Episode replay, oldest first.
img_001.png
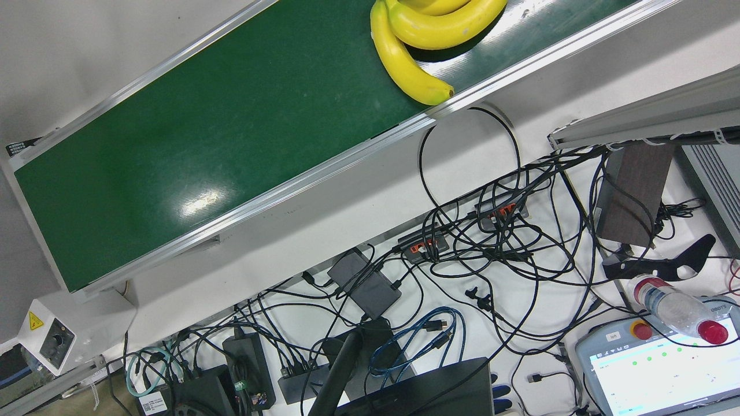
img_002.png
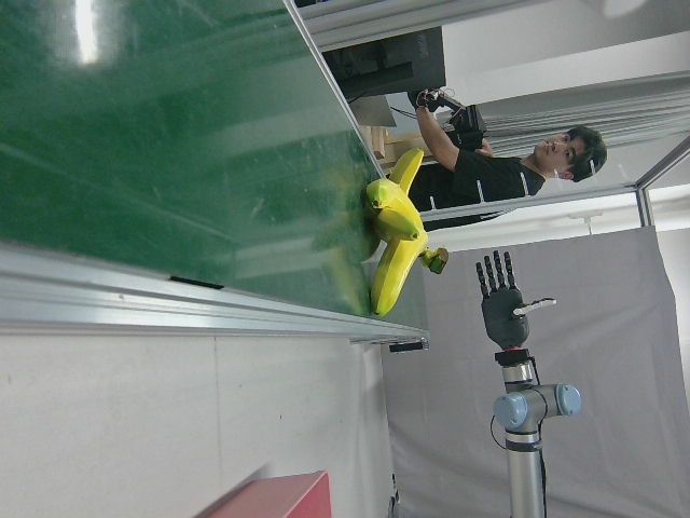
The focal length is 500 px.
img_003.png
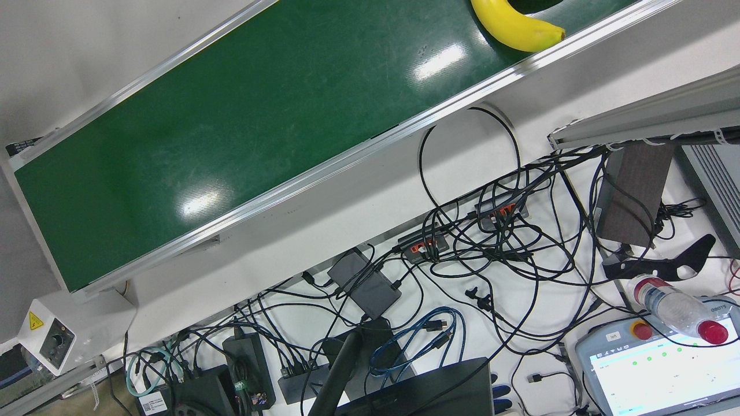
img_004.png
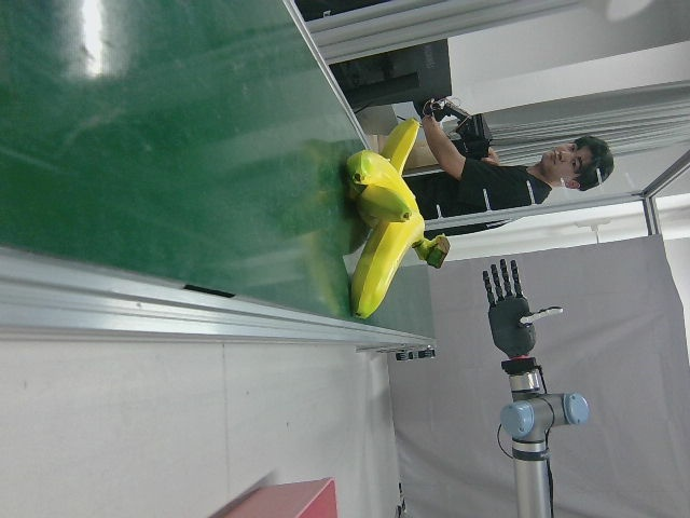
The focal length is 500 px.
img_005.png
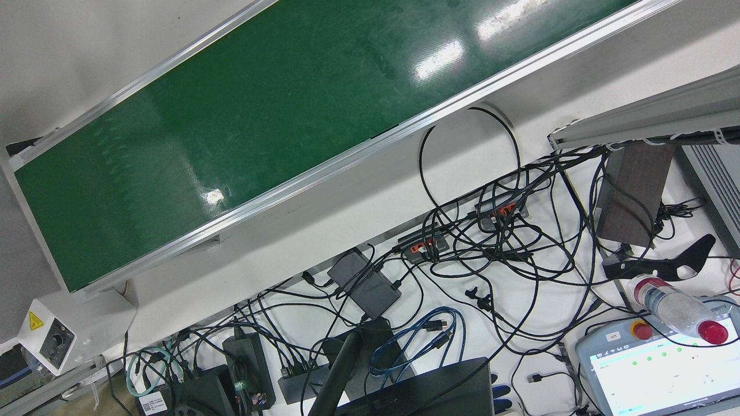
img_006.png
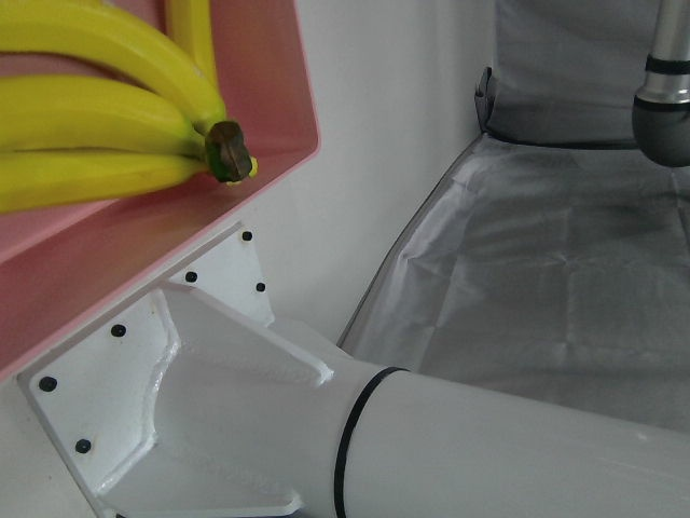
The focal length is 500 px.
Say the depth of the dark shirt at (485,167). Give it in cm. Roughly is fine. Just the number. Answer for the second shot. 192
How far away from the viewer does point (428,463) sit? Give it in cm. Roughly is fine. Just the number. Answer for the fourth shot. 169
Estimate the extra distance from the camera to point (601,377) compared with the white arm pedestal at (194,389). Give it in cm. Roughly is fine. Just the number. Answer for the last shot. 22
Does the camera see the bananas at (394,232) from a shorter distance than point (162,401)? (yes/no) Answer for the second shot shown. no
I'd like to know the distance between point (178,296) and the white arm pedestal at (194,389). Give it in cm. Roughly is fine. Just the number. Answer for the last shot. 7
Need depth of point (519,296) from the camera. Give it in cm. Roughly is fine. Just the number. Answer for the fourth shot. 134
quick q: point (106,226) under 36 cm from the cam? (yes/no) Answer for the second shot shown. yes
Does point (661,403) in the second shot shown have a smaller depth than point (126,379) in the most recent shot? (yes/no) no
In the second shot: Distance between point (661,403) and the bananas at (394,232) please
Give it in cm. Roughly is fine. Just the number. 132
